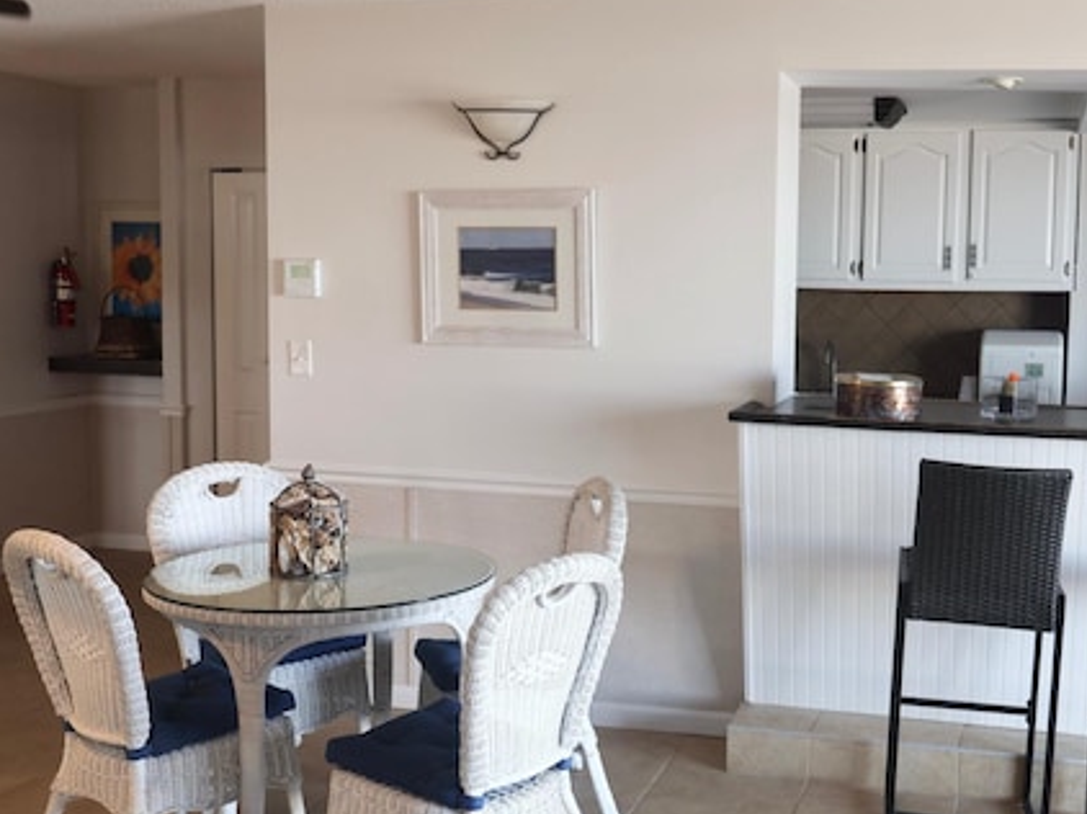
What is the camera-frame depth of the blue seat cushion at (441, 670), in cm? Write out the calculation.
Edge pixels: (441, 638), (441, 693)
Real size across the line of sight ~ 13.9 cm
Size in pixels = 693 - 638 = 55 px
Focal length ~ 1350 px
Distance from the camera = focal length * real size / size in pixels = 1350 * 13.9 / 55 = 341.2 cm
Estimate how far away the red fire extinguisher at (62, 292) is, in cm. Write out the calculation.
Edge pixels: (64, 248), (64, 328)
Real size across the line of sight ~ 37.4 cm
Size in pixels = 328 - 248 = 80 px
Distance from the camera = focal length * real size / size in pixels = 1350 * 37.4 / 80 = 631.1 cm
